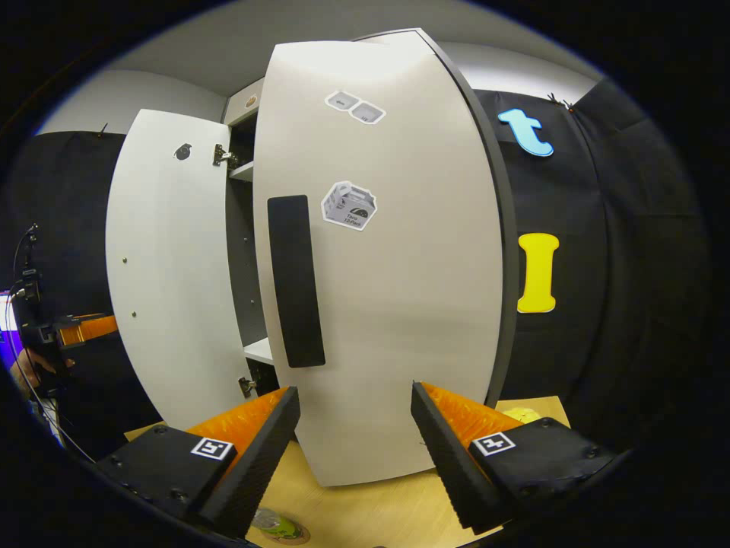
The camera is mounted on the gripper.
Checking: how far is the spot at pixel (263,359) from my camera right now? No need to be exact. Use a full sentence.
Answer: The scene depth at the spot at pixel (263,359) is 431 millimetres.
What's the distance from my viewpoint to the spot at pixel (178,176)? No need to be exact. Use a full sentence.
Answer: The spot at pixel (178,176) appears at a camera distance of 321 millimetres.
Can you tell how far the spot at pixel (148,218) is from the camera? No need to be exact. Use a full sentence.
Answer: Measured from the camera, the spot at pixel (148,218) is 279 millimetres away.
Distance of the spot at pixel (249,151) from the lens? No need to be exact. Use a full sentence.
Answer: Seen from the camera, the spot at pixel (249,151) lies at a depth of 479 millimetres.
Which sits in front relative to the camera, the spot at pixel (536,338) or the spot at pixel (469,409)? Use a full sentence.
Answer: Comparing the spot at pixel (536,338) with the spot at pixel (469,409), the nearer to the camera is the spot at pixel (469,409).
